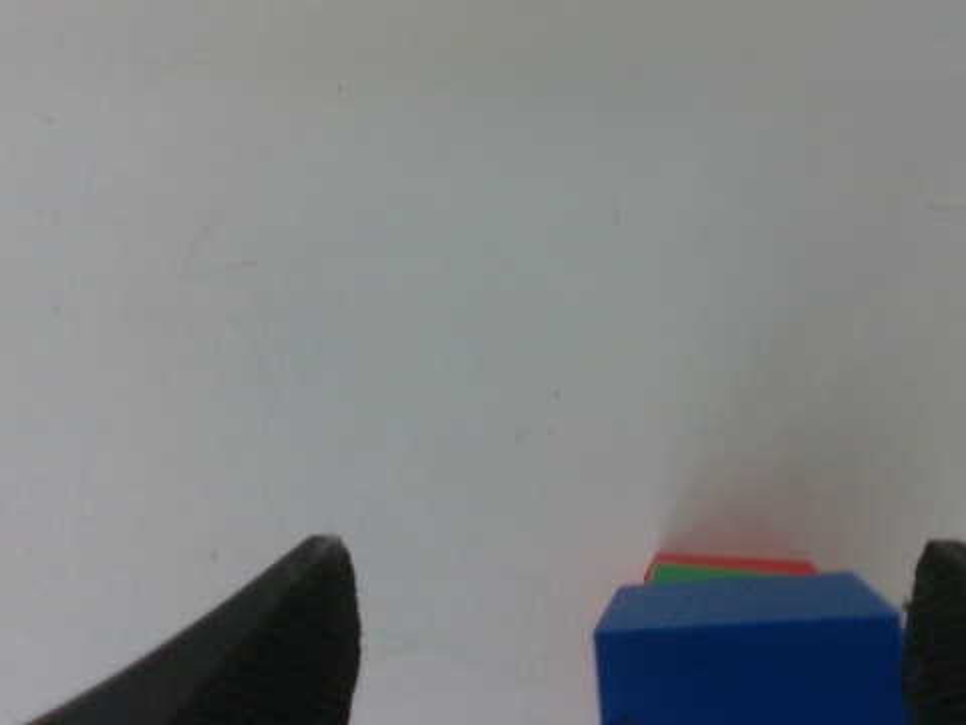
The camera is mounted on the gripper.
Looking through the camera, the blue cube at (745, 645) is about 16.2 centimeters away.
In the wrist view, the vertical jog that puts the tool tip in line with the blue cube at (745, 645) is 3.1 centimeters down.
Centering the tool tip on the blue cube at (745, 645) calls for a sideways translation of 2.4 centimeters to the right.
